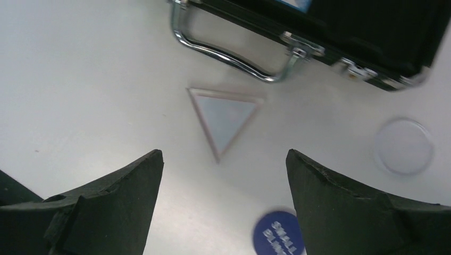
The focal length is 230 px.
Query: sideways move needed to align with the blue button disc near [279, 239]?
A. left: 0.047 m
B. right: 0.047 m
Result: B
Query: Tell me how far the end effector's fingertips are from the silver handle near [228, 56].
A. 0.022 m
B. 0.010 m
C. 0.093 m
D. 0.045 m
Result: C
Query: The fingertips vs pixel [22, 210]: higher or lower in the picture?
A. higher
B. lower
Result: A
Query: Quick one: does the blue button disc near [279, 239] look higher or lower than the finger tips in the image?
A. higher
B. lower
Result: B
